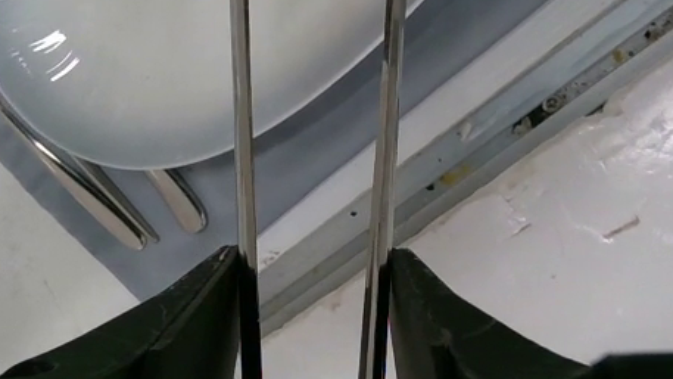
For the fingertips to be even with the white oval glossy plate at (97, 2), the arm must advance 0.18 metres.
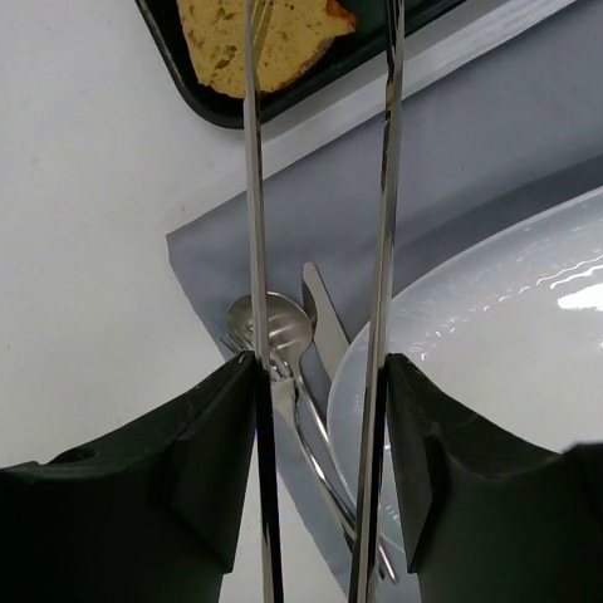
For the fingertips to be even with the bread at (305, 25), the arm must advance 0.15 metres.
